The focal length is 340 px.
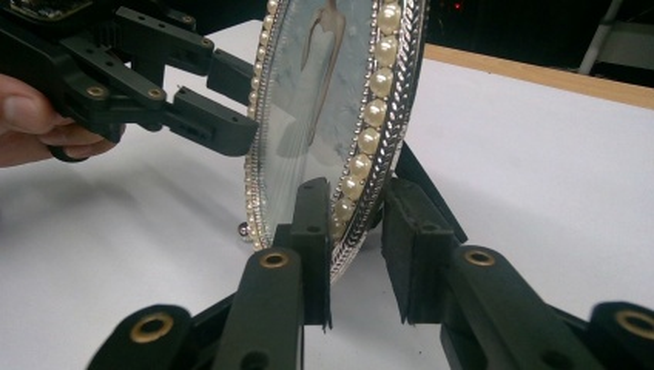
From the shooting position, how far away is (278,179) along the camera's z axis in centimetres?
16.8

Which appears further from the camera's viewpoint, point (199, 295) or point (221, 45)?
point (221, 45)

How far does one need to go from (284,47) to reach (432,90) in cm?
22.1

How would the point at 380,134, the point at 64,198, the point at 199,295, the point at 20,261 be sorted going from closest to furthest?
the point at 380,134, the point at 199,295, the point at 20,261, the point at 64,198

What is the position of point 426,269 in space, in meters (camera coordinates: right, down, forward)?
(0.023, 0.019, 0.076)

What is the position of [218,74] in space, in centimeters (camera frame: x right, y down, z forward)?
(-6.3, -6.5, 19.6)

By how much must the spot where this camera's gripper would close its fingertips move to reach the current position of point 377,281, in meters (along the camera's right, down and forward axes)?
(0.019, 0.046, 0.070)

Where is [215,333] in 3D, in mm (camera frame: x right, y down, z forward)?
(-21, 29, 64)

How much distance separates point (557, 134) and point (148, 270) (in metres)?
0.317

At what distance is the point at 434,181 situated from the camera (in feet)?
0.789

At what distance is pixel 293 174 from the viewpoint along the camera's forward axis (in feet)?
0.517

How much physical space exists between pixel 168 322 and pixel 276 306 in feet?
0.061

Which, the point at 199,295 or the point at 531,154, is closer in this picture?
the point at 199,295

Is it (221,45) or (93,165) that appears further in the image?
(221,45)

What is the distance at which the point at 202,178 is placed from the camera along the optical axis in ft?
0.845

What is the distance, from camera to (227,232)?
0.215 meters

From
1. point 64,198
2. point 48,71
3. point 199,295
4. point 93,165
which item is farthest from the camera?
point 93,165

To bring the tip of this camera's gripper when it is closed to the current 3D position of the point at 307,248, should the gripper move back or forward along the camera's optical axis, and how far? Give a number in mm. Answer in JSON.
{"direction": "back", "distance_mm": 38}

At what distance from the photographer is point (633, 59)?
131.4 centimetres

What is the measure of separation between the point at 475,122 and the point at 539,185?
85mm

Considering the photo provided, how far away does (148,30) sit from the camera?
0.590 ft

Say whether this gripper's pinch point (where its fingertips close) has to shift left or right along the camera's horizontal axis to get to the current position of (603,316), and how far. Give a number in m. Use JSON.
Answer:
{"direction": "right", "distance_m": 0.039}

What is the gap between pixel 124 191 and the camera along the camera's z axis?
250mm

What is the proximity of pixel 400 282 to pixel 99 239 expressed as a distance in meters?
0.212

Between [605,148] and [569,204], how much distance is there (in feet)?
0.262

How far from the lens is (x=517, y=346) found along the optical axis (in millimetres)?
49

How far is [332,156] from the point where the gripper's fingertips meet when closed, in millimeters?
20
